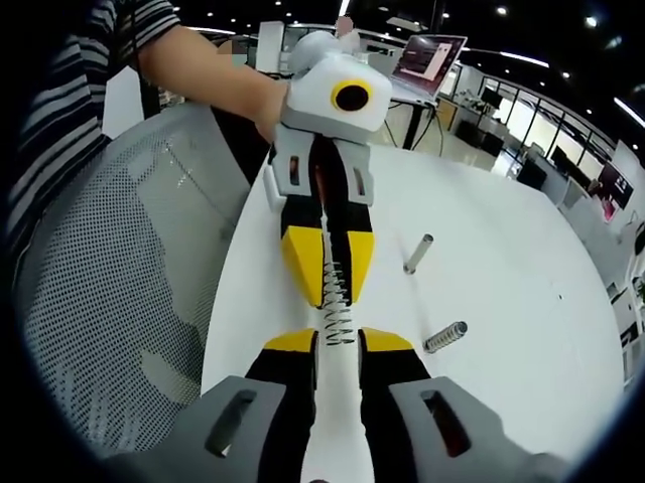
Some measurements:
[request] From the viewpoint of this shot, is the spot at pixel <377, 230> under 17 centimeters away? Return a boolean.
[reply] false
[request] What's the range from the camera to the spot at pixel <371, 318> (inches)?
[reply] Roughly 7.9 inches.
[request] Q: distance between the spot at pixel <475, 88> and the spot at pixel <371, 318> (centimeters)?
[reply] About 611.3 centimeters, straight-line.
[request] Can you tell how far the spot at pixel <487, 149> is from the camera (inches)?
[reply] Close to 140.9 inches.
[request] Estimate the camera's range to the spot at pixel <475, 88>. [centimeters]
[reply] Estimated at 338.1 centimeters.
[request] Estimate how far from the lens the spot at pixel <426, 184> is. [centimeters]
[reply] It's 41.1 centimeters away.
